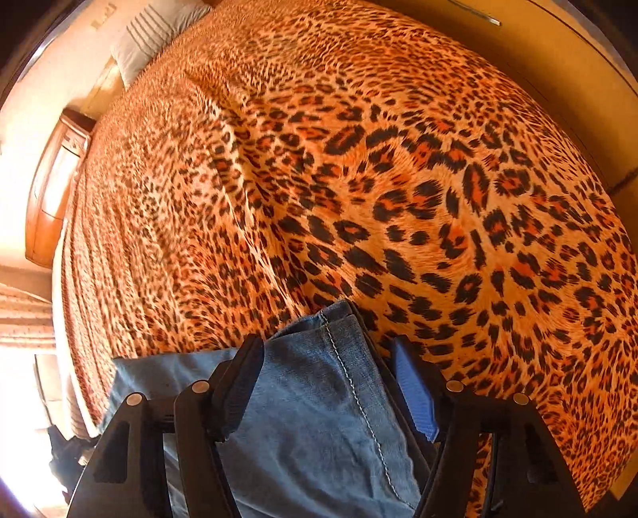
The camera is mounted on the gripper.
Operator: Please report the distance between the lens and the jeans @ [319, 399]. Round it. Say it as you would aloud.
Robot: twelve centimetres
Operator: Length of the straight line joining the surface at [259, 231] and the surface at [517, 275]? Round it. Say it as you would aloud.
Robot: sixteen centimetres
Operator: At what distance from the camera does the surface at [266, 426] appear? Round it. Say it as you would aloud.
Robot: fourteen centimetres
